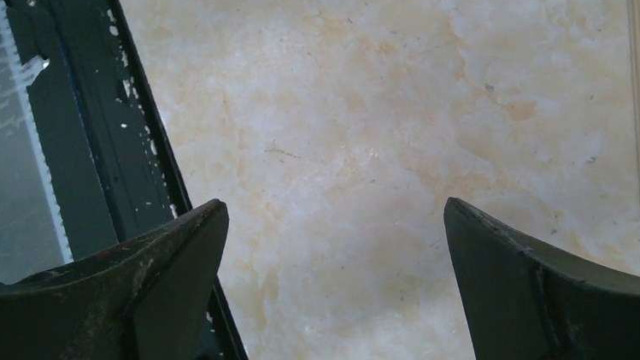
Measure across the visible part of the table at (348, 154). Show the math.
Real size ≈ 35.9 cm
Opposite edges: (176, 154), (634, 154)
Apparent size = 634 - 176 = 458 px
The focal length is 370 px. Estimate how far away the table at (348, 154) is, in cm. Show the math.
Distance = focal length × real size / apparent size = 370 × 35.9 / 458 = 29.0 cm
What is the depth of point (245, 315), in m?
0.307
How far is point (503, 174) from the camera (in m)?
0.268
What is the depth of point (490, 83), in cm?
27.4
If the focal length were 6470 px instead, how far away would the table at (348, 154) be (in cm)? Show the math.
Distance = focal length × real size / apparent size = 6470 × 35.9 / 458 = 507.1 cm
